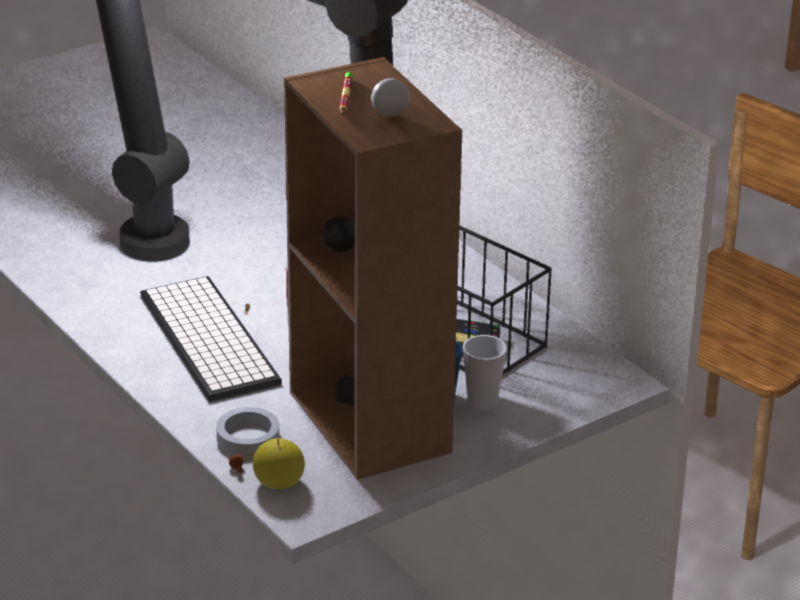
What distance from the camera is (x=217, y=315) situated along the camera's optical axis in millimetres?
3802

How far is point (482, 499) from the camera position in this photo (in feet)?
14.24

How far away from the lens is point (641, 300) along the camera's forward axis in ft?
12.12

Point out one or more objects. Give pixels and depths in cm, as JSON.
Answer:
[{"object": "keyboard", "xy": [210, 339], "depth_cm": 373.8}, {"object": "ball", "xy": [390, 97], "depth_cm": 317.8}]

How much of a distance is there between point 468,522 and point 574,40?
287.2cm

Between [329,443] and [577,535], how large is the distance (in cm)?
75.9

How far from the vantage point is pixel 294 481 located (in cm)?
338.6

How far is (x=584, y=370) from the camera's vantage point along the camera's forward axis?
370.2 cm

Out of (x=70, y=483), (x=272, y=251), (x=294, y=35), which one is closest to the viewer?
(x=272, y=251)

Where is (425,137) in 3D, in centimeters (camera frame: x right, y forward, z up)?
(3.7, 316.2, 23.6)

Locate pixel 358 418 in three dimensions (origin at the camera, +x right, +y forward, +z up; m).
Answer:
(-0.064, 3.372, -0.184)

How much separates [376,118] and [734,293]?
1.80 meters

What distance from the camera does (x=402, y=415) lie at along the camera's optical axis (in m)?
3.41

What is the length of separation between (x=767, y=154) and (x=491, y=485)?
1048mm

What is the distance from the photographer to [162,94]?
4550 mm

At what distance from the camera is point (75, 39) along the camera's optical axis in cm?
691.2

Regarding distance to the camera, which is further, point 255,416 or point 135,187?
point 135,187

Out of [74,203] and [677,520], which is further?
[74,203]
